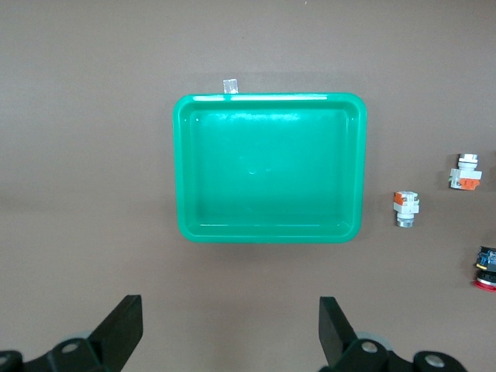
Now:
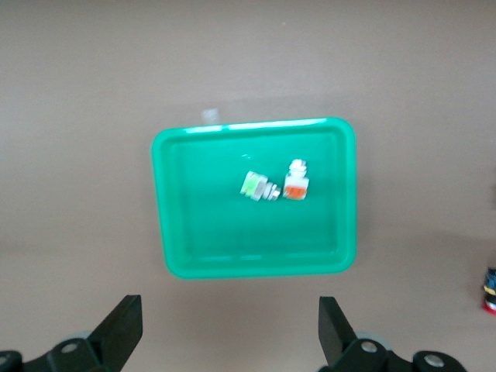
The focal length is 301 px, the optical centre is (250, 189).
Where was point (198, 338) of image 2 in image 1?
[203, 304]
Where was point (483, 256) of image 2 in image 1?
[478, 235]
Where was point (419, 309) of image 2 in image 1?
[416, 284]
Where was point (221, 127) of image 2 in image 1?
[240, 96]
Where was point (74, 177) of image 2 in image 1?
[92, 138]
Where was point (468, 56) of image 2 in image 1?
[475, 43]
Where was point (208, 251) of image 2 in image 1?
[218, 218]
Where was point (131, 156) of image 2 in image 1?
[150, 120]
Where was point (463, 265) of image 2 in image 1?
[459, 243]
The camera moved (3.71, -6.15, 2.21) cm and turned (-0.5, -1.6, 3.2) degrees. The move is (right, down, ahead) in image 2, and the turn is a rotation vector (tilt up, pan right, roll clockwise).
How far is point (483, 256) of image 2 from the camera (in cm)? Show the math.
Same point in image 1: (478, 235)
Lens distortion: small
Without the rotation = (478, 235) rotated by (0.5, 1.6, -3.2) degrees = (493, 220)
Parallax in y = 220 - 256 = -36 px
Pixels from centre = 220 - 189 = 31 px
Depth = (focal length * move down - pixels from centre * move ahead) / parallax = (301 * (-6.15) - 31 * 2.21) / (-36) = (-1851.15 - 68.51) / (-36) = -1919.66 / (-36) = 53.3 cm
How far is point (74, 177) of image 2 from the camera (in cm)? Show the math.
Same point in image 1: (92, 138)
Lens distortion: small
Without the rotation = (92, 138) rotated by (0.5, 1.6, -3.2) degrees = (100, 145)
Parallax in y = 145 - 177 = -32 px
Pixels from centre = 145 - 189 = -44 px
Depth = (focal length * move down - pixels from centre * move ahead) / parallax = (301 * (-6.15) - (-44) * 2.21) / (-32) = (-1851.15 - (-97.24)) / (-32) = -1753.91 / (-32) = 54.8 cm
